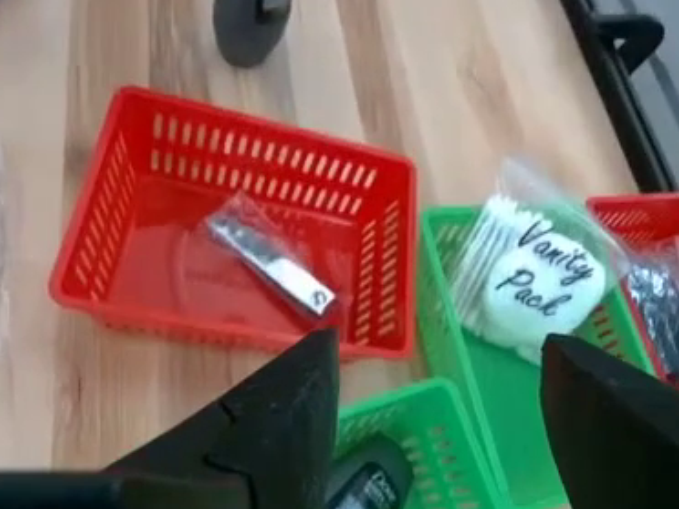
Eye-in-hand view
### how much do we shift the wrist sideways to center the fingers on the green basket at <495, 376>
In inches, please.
Right 2.1 in.

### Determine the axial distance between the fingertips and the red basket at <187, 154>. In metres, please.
~0.210 m.

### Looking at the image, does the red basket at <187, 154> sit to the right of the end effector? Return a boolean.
False

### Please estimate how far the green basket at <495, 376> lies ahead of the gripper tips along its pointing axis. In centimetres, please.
~20.0 cm.

